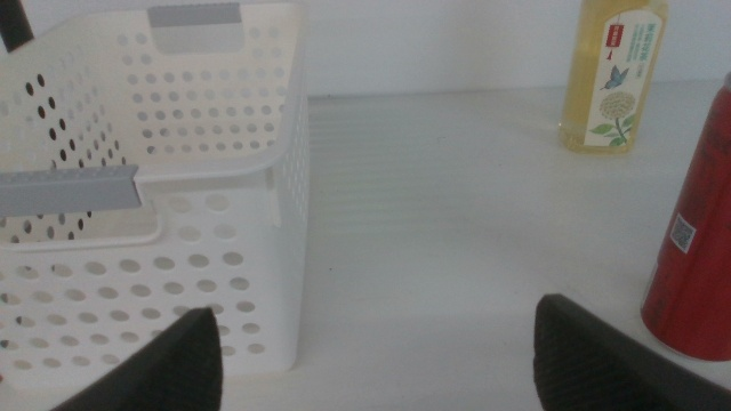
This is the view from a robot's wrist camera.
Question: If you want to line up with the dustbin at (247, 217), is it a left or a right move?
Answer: left

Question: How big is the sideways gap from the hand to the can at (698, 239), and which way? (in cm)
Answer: right 15.9 cm

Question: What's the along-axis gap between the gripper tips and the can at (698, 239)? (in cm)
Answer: 13.1 cm

